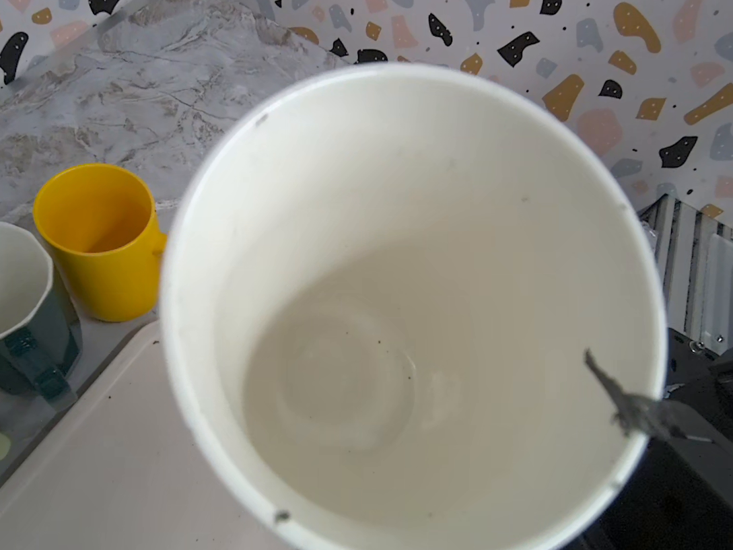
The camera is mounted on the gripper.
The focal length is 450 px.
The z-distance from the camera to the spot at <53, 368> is 0.25 m.
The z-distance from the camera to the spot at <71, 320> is 0.30 m.
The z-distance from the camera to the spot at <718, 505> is 0.10 m.
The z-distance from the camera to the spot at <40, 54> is 0.53 m.
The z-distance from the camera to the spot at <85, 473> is 0.30 m.
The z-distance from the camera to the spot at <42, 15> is 0.51 m.
